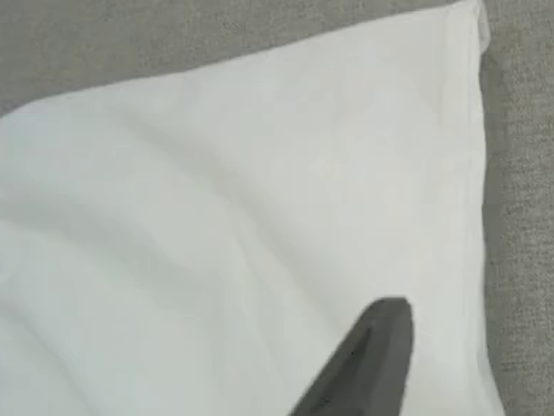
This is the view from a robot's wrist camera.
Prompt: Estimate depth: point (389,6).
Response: Around 243 mm.

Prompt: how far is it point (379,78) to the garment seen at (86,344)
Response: Roughly 123 mm in a straight line.

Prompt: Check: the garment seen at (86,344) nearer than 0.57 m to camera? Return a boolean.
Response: True

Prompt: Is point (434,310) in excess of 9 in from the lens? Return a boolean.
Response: False

